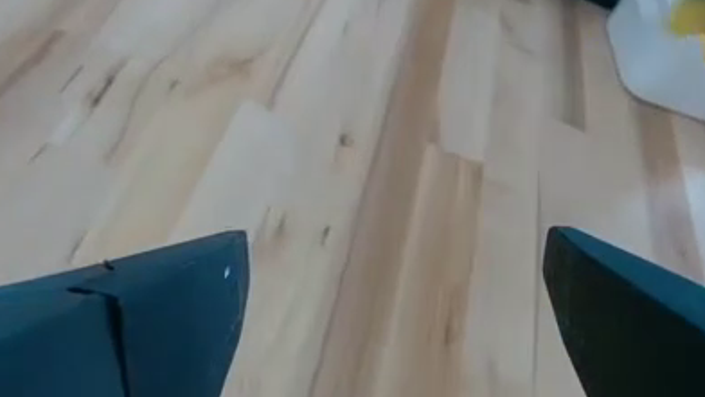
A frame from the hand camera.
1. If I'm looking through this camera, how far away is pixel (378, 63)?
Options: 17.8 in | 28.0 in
17.8 in
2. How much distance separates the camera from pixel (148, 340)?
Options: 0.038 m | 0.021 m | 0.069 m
0.069 m
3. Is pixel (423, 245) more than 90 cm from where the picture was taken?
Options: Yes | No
No
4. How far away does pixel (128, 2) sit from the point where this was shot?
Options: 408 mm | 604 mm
408 mm
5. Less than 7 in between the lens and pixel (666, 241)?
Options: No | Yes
No
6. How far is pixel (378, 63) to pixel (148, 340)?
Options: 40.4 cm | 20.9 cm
40.4 cm
